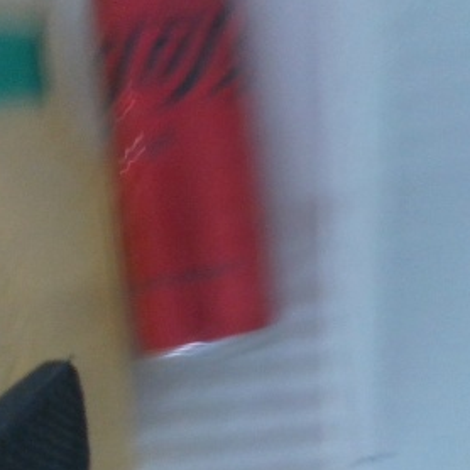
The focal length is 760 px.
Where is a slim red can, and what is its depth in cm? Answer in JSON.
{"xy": [180, 149], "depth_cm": 26.3}
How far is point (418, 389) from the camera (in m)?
0.33
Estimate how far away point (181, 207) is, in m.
0.26
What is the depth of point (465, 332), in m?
0.32
